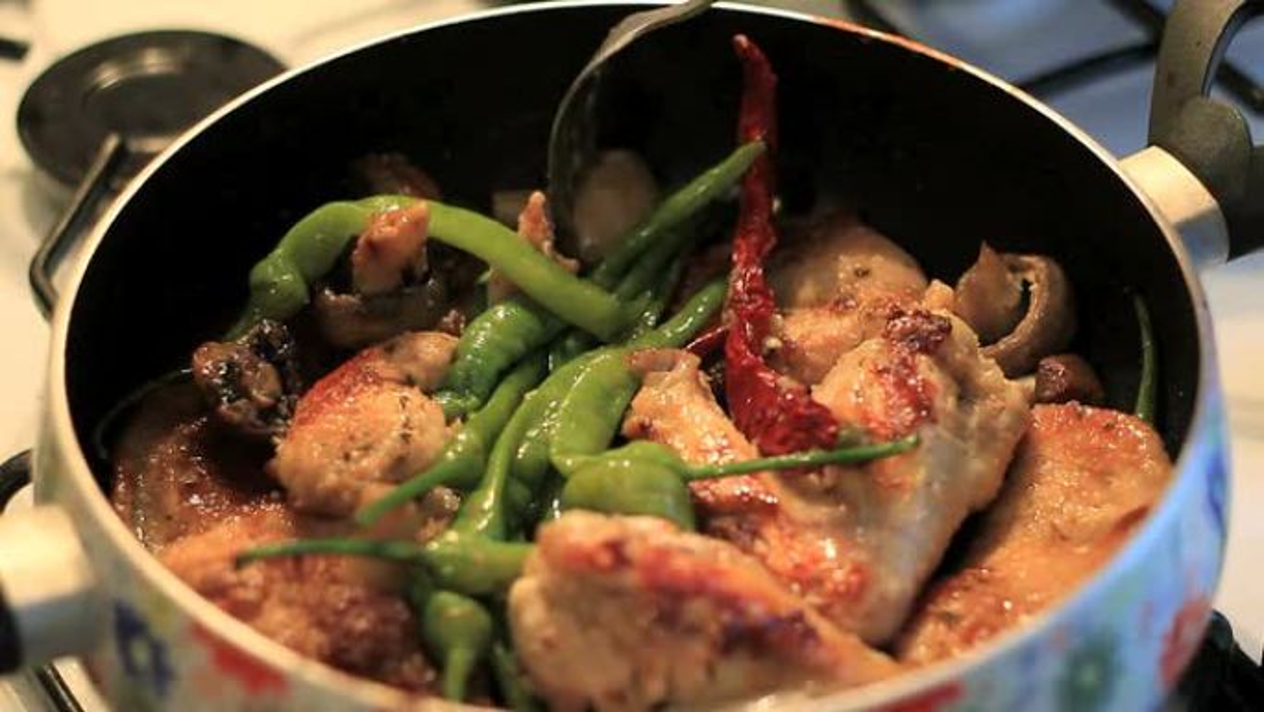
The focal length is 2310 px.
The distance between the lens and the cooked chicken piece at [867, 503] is 480 mm.
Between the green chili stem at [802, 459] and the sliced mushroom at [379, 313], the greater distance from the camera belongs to the sliced mushroom.
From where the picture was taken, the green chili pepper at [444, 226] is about 554 mm away.
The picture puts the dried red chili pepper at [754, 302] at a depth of 549 mm.
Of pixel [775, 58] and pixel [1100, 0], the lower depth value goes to pixel [775, 58].
